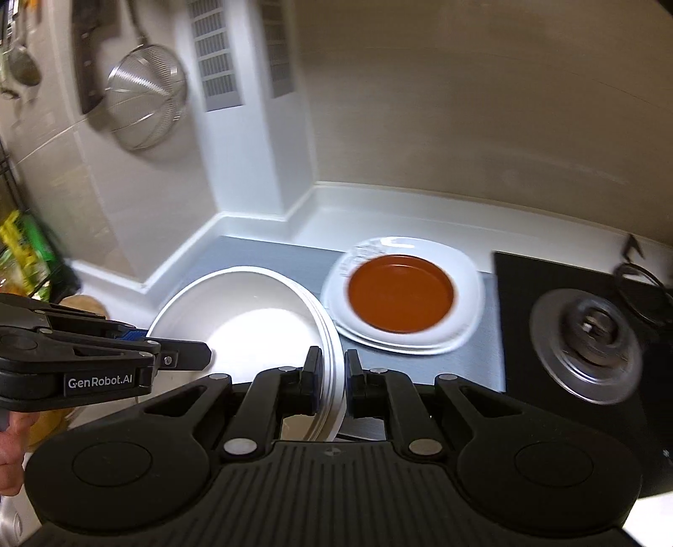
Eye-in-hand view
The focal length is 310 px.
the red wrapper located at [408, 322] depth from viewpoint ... Red wrapper not found
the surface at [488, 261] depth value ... 492 millimeters
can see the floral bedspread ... No
